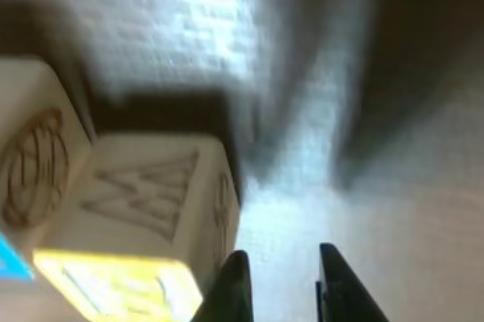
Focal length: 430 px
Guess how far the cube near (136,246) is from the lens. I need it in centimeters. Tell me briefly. The distance between the lens and the cube near (136,246) is 7.4 centimeters.
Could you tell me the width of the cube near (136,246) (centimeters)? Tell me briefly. The cube near (136,246) measures 3.2 centimeters across.
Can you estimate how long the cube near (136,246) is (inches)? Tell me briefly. Lengthwise, the cube near (136,246) comes in at around 1.8 inches.
